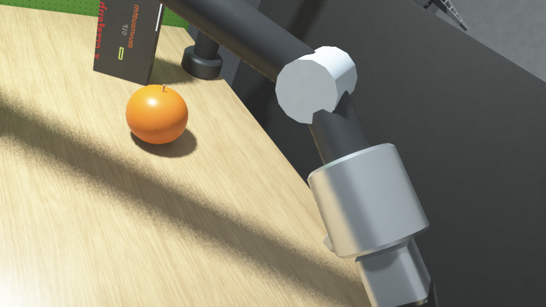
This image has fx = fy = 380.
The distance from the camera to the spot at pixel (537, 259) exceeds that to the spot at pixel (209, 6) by 217 millimeters.
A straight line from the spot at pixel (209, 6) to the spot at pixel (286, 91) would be 88 millimeters long.
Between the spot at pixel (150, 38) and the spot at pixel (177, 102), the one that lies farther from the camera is the spot at pixel (150, 38).
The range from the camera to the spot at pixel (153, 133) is 487 millimeters.
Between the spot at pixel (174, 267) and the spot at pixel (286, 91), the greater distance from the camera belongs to the spot at pixel (174, 267).
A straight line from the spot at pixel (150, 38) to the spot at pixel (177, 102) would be 148 millimeters long.
